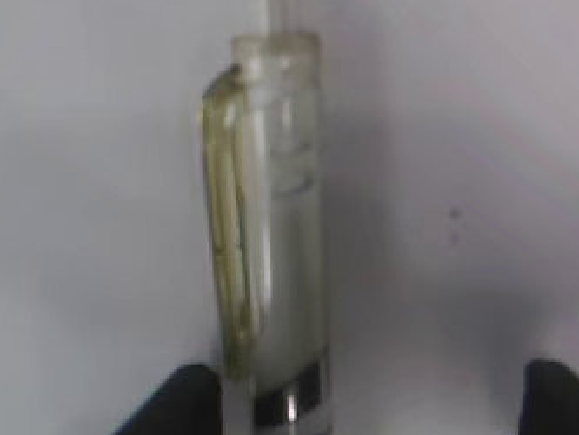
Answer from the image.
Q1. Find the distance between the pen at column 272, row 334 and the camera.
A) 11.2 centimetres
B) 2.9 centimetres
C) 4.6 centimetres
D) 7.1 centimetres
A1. A

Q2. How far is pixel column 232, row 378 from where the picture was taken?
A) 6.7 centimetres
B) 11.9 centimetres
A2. B

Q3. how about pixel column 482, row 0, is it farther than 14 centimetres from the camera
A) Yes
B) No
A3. B

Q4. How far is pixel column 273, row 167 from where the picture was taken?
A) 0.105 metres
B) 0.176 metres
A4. A

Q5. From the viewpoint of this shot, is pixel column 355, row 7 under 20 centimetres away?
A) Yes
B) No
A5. A

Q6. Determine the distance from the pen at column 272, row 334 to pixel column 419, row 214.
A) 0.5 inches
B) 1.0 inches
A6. B

